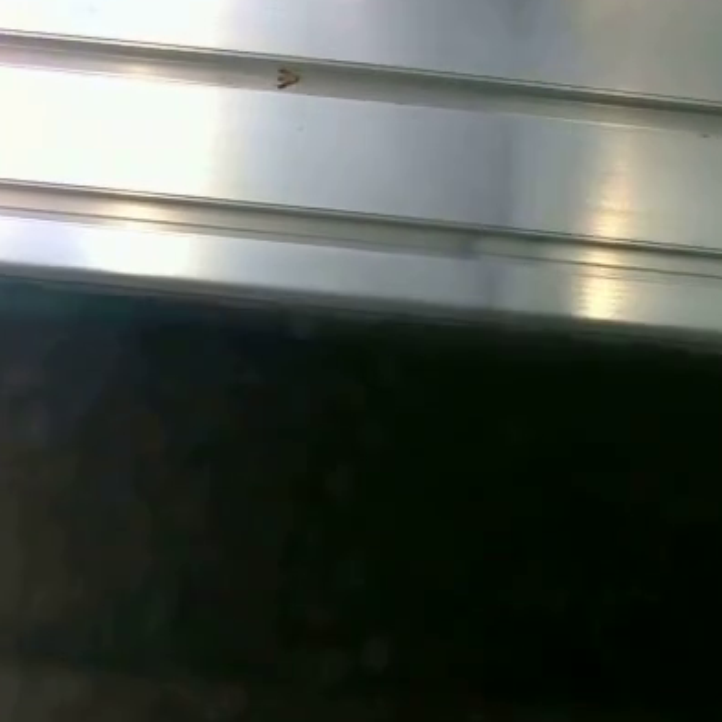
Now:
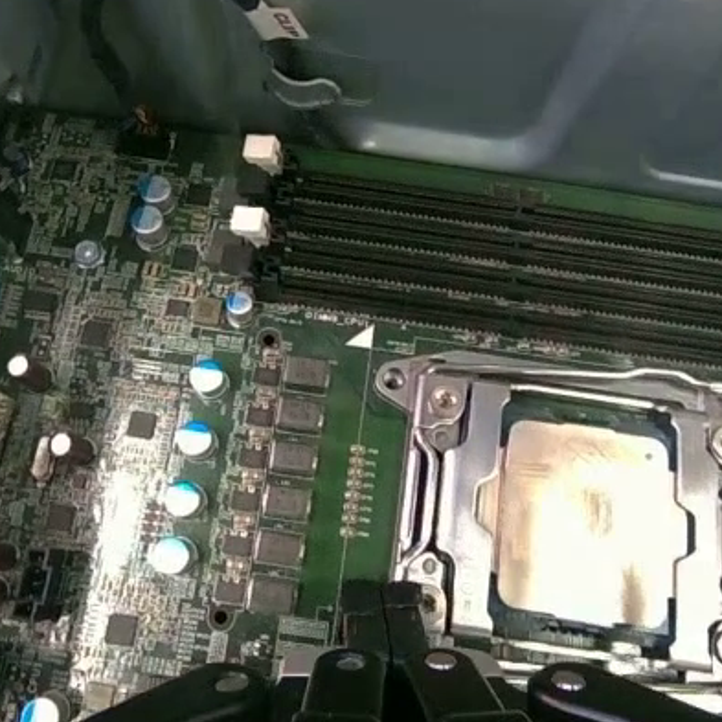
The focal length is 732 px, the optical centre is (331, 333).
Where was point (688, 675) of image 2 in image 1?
out of view
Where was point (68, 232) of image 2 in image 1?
out of view
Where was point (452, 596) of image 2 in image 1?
out of view
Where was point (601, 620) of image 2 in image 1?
out of view
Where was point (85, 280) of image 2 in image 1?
out of view
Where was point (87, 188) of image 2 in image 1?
out of view
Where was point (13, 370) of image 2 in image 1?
out of view
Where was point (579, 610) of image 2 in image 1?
out of view
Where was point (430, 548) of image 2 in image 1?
out of view
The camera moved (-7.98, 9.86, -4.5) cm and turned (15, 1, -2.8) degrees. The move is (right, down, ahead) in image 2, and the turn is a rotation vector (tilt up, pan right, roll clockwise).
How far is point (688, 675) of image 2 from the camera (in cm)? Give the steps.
Same point in image 1: out of view, so can't triangulate
Estimated depth: about 16.0 cm
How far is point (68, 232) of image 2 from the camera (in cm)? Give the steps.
Same point in image 1: out of view, so can't triangulate
Estimated depth: about 19.0 cm
